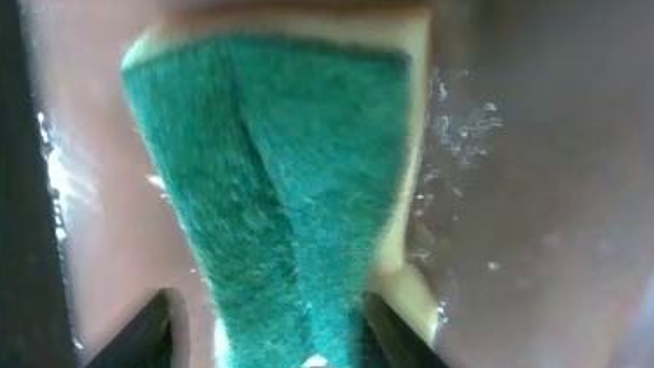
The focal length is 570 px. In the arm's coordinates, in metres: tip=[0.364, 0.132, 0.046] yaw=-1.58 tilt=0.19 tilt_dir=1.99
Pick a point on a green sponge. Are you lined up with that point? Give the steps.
Green sponge: pixel (272, 112)
Where the gripper would land: (281, 245)
Gap right in the image ≈ -0.002 m
Gap up in the image ≈ 0.029 m
Image right, in the arm's axes = (cos(yaw), sin(yaw)) = (cos(-1.58), sin(-1.58)) = (-0.009, -1.000)
Image up, in the arm's axes = (-sin(yaw), cos(yaw)) = (1.000, -0.009)
Move = gap right × image right + gap up × image up = -0.002 × (-0.009, -1.000) + 0.029 × (1.000, -0.009) = (0.029, 0.002) m
Goal = tip + move = (0.364, 0.132) + (0.029, 0.002) = (0.393, 0.134) m
Distance to move = √(0.029² + 0.002²) = 0.029 m
Lined up (within 0.02 m)? 0.029 ≥ 0.02, so no
